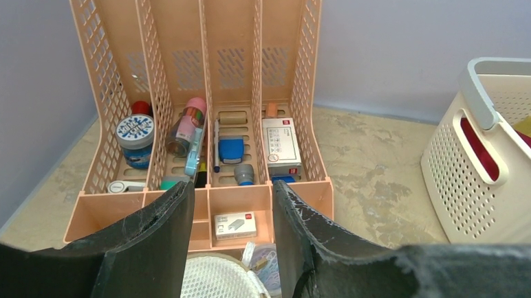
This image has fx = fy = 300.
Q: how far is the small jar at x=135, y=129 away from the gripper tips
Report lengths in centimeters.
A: 36.7 centimetres.
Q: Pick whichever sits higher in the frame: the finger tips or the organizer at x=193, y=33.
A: The organizer at x=193, y=33.
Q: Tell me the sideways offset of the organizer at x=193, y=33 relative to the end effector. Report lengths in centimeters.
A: 8.2 centimetres to the left.
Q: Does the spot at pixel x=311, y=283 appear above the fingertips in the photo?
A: No.
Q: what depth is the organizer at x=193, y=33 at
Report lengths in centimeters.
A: 49.1 centimetres.
